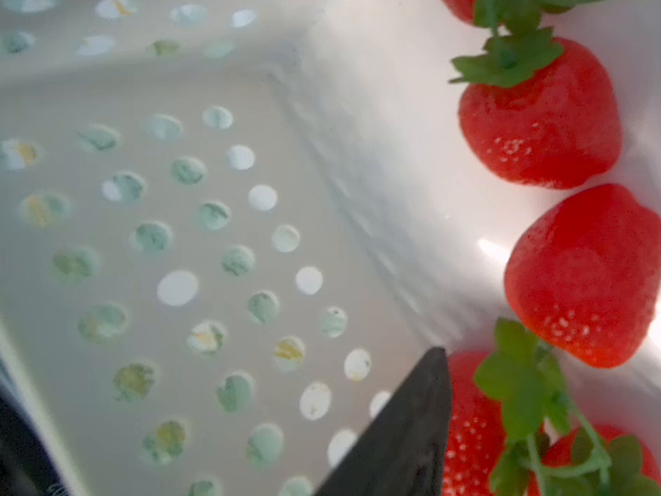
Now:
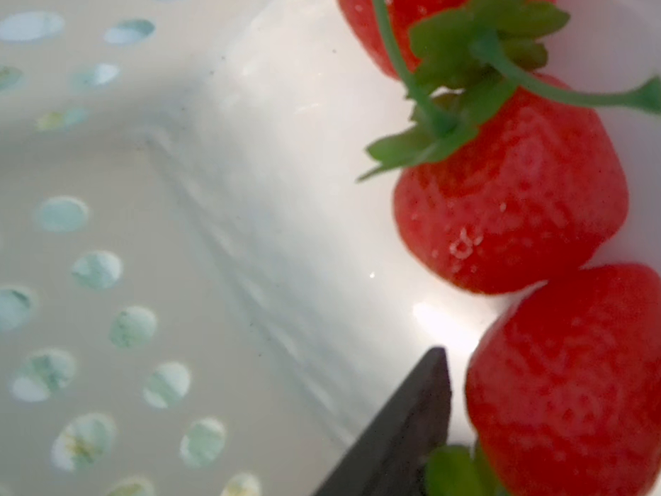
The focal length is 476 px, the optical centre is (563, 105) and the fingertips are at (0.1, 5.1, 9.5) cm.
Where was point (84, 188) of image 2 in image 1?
[229, 104]
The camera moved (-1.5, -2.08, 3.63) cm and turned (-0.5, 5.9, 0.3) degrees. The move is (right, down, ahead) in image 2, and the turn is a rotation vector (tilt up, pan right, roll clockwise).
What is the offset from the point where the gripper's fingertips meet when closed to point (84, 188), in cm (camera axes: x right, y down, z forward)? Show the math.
Same point in image 1: (229, 104)
Lens distortion: small
With the camera's turn undone = (229, 104) rotated by (0.5, -5.9, -0.3) degrees = (150, 102)
Shift in y = 102 - 188 = -86 px
Pixels from centre = 102 - 105 = -3 px
Depth = (focal length × move down - pixels from centre × move ahead) / shift = (476 × (-2.08) - (-3) × 3.63) / (-86) = (-990.08 - (-10.89)) / (-86) = -979.19 / (-86) = 11.4 cm
Right of the camera ≈ -11.6 cm
Down from the camera ≈ 1.9 cm
From the fingertips = (right, down, depth) - fingertips = (-11.6, 1.9, 11.4) - (0.1, 5.1, 9.5) = (-11.7, -3.2, 1.9) cm
Between the fingers? no
